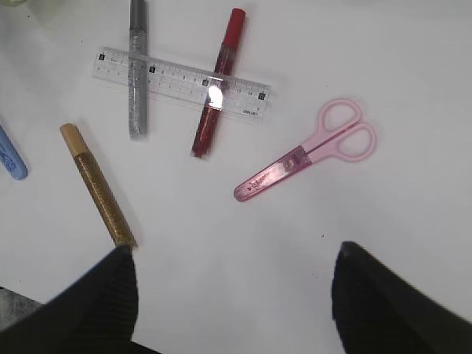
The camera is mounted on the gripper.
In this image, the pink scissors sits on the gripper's right.
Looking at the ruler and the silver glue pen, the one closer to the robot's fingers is the ruler.
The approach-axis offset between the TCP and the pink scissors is 7.6 in.
